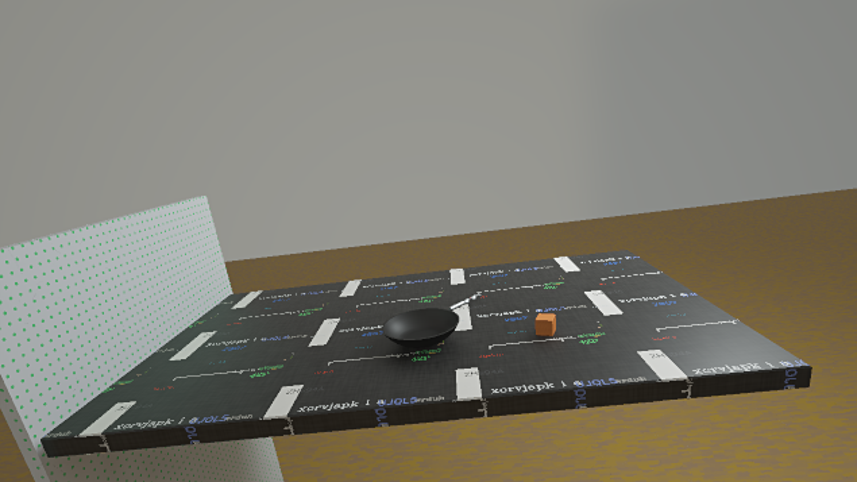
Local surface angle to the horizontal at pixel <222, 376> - 0°
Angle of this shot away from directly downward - 77°
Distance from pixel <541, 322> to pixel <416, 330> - 20.6 centimetres
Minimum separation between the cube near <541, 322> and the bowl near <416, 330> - 11.4 centimetres
